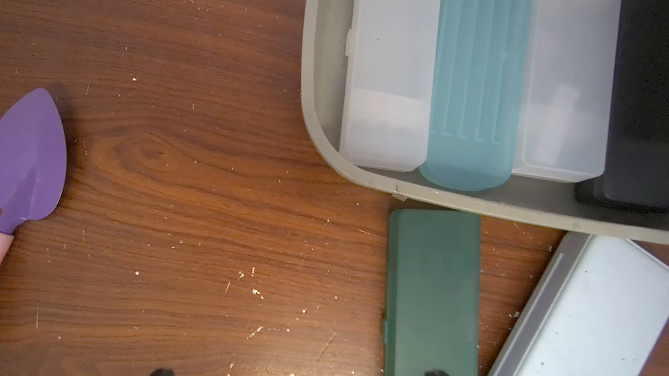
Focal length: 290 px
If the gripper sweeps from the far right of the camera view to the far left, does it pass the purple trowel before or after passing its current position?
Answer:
after
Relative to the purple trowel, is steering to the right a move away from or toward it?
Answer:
away from
